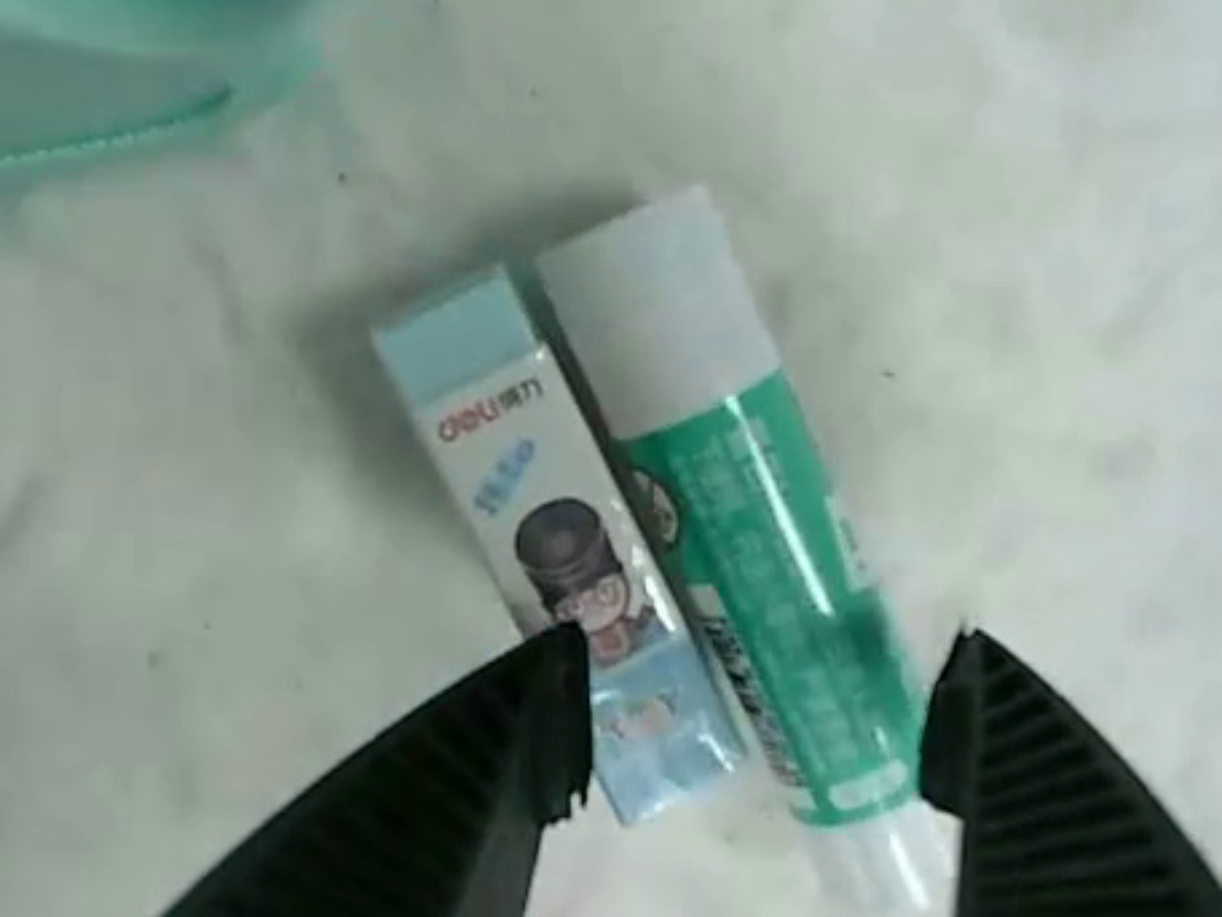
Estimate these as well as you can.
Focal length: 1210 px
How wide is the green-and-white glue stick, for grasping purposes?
About 2.1 centimeters.

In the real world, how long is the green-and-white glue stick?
It measures roughly 9.5 centimeters.

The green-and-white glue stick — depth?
That's 14.0 centimeters.

